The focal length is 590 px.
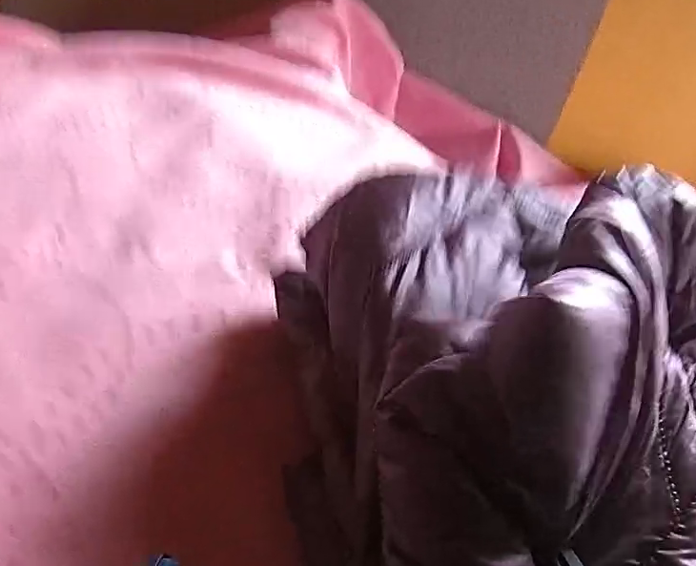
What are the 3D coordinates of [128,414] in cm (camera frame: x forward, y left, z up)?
(18.8, 7.6, -4.3)

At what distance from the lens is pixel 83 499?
155 millimetres

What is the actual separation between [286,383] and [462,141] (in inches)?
29.85

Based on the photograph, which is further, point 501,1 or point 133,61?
point 501,1

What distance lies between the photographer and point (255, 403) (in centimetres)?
20.6

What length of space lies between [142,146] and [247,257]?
0.379ft

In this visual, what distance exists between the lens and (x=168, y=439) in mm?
183

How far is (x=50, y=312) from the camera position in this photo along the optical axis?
222 millimetres

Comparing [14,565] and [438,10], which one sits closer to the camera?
[14,565]

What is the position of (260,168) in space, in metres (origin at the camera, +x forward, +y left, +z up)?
(0.343, 0.051, 0.069)

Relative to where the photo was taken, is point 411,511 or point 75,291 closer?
point 411,511

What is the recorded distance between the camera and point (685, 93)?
88.9cm

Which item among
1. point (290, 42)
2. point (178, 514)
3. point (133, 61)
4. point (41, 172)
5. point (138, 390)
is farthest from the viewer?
point (290, 42)

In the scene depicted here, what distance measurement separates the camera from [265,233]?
297 mm

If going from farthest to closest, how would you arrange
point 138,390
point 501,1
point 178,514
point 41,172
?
point 501,1, point 41,172, point 138,390, point 178,514

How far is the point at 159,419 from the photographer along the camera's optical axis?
18.9cm

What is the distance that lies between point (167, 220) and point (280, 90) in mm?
208

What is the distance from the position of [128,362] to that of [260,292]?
70mm

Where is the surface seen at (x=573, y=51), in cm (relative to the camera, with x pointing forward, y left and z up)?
(88.2, -36.5, 40.5)

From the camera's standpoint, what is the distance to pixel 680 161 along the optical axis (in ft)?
3.097

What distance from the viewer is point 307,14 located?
73.3cm

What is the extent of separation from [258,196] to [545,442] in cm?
25.0

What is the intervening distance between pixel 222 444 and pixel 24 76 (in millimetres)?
336
